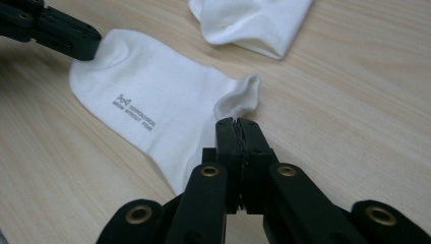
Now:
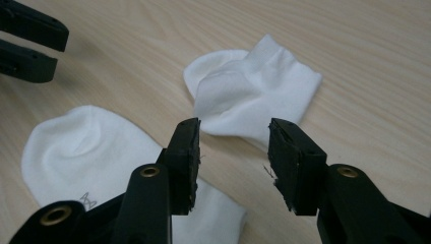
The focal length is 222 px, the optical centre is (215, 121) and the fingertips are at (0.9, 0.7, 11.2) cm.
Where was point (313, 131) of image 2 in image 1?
[313, 37]
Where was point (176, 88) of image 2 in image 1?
[182, 20]
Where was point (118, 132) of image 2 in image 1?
[143, 44]
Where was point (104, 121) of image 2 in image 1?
[129, 38]
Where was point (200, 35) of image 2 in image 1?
out of view
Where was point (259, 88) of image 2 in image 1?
[259, 3]
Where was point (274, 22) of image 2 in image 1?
out of view
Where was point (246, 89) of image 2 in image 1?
[247, 4]
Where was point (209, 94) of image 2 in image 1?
[213, 6]
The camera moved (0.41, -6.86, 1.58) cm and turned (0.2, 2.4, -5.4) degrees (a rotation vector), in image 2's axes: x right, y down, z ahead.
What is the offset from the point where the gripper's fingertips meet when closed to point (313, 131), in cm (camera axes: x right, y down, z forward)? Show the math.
In image 1: (313, 37)
Lens distortion: small
Corrected for the turn = (313, 37) rotated by (-0.2, -2.4, 5.4) degrees = (309, 48)
Parallax in y = 48 - 131 = -83 px
Pixels from centre = 48 - 121 = -73 px
Depth = (focal length * move down - pixels from centre * move ahead) / parallax = (222 * (-6.86) - (-73) * 1.58) / (-83) = (-1522.92 - (-115.34)) / (-83) = -1407.58 / (-83) = 17.0 cm
Right of the camera = (x - centre x) * depth / focal length = (313 - 215) * 17.0 / 222 = 7.5 cm
Down from the camera = (y - centre y) * depth / focal length = (131 - 121) * 17.0 / 222 = 0.8 cm
From the fingertips = (right, down, depth) - fingertips = (7.5, 0.8, 17.0) - (0.9, 0.7, 11.2) = (6.6, 0.1, 5.8) cm
Would closing now pinch that exact spot? no
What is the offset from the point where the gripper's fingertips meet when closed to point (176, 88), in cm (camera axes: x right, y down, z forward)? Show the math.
In image 1: (182, 20)
Lens distortion: small
Corrected for the turn = (182, 20) rotated by (-0.2, -2.4, 5.4) degrees = (182, 17)
Parallax in y = 17 - 88 = -71 px
Pixels from centre = 17 - 121 = -104 px
Depth = (focal length * move down - pixels from centre * move ahead) / parallax = (222 * (-6.86) - (-104) * 1.58) / (-71) = (-1522.92 - (-164.32)) / (-71) = -1358.6 / (-71) = 19.1 cm
Right of the camera = (x - centre x) * depth / focal length = (176 - 215) * 19.1 / 222 = -3.4 cm
Down from the camera = (y - centre y) * depth / focal length = (88 - 121) * 19.1 / 222 = -2.8 cm
From the fingertips = (right, down, depth) - fingertips = (-3.4, -2.8, 19.1) - (0.9, 0.7, 11.2) = (-4.3, -3.5, 7.9) cm
Would closing now pinch that exact spot? no
